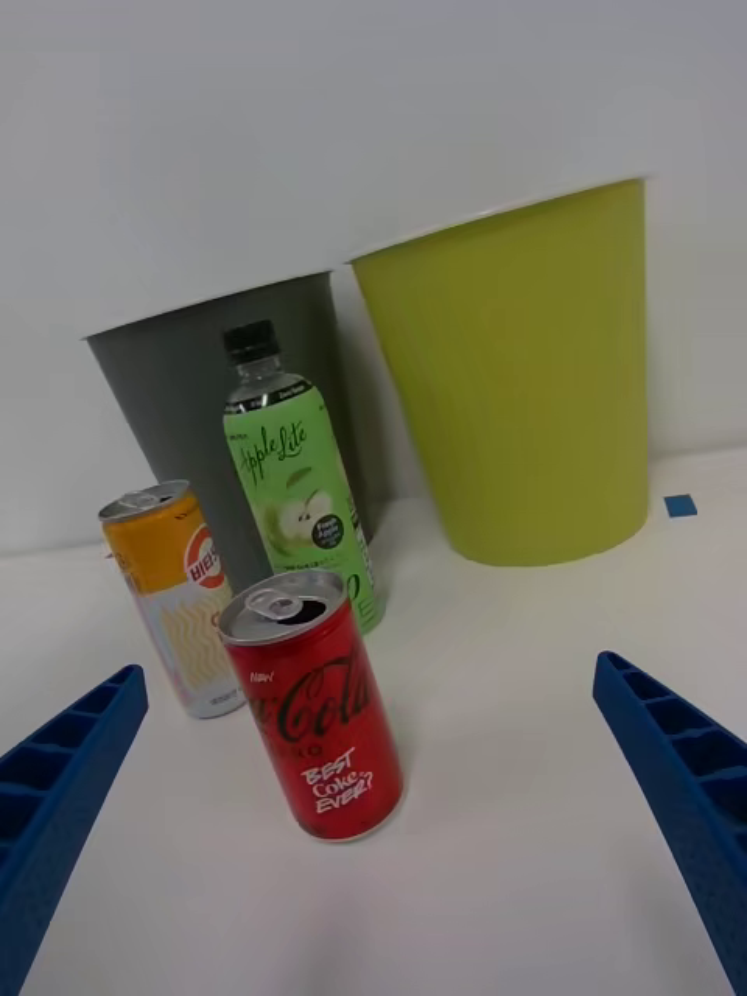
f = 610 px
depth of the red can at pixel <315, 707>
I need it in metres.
Estimated at 0.227 m.
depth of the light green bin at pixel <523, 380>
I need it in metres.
Estimated at 0.369 m.
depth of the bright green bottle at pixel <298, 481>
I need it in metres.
Estimated at 0.357 m.
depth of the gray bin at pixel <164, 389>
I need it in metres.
Estimated at 0.421 m.
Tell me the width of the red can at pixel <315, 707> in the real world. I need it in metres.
I'd put it at 0.050 m.
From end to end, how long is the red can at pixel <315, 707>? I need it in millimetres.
I'd say 113 mm.
